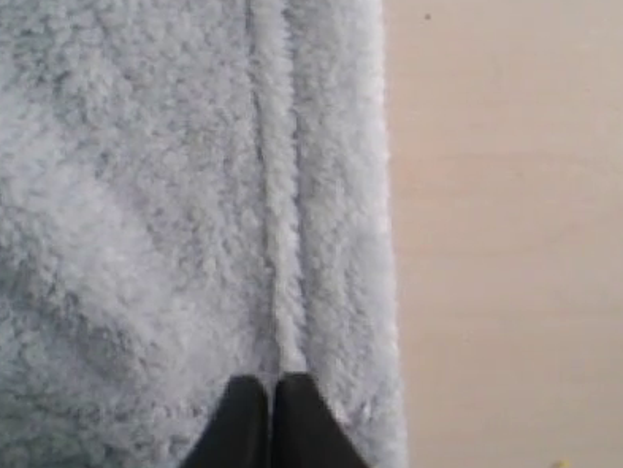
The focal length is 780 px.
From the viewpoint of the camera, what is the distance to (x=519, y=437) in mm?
157

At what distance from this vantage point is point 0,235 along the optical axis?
0.396 feet

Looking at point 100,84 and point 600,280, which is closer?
point 100,84

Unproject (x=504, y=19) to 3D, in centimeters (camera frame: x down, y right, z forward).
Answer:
(-3.8, 3.4, 14.0)

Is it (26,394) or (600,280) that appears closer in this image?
(26,394)

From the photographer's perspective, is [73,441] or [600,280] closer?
[73,441]

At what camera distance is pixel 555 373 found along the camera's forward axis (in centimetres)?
15.7

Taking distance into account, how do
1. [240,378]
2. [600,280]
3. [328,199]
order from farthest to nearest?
[600,280], [328,199], [240,378]

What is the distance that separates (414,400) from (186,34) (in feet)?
0.257

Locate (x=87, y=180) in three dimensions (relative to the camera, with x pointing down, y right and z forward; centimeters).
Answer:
(-0.9, -3.6, 12.5)

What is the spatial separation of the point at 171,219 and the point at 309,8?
0.137 ft

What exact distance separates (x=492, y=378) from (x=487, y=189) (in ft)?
0.121

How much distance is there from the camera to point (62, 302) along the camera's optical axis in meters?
0.125

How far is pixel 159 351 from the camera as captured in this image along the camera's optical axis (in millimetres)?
130

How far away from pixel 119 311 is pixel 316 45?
5.5 cm

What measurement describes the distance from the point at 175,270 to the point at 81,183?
0.069 feet

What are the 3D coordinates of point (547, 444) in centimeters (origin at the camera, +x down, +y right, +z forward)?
(4.2, 4.7, 15.9)

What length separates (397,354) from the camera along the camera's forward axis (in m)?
0.145

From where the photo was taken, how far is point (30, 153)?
4.75 inches

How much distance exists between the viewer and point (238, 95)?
0.421ft

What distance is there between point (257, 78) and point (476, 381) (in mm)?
71

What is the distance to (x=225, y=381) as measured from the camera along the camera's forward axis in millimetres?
136

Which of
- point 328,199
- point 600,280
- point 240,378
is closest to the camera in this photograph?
point 240,378
